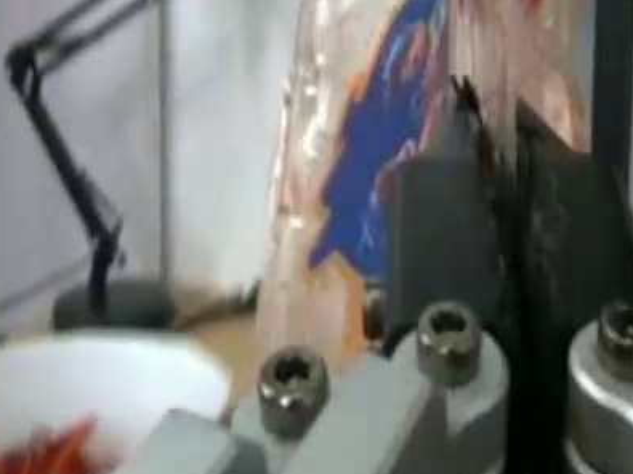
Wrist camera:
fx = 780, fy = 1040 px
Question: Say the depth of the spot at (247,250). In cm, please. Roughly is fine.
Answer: 113cm

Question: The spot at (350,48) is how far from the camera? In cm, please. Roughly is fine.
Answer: 18cm

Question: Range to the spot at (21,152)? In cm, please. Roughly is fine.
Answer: 135cm

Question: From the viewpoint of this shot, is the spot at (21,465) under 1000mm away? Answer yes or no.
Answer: yes

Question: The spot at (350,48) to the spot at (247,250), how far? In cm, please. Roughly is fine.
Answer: 95cm

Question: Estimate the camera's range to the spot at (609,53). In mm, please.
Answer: 875mm

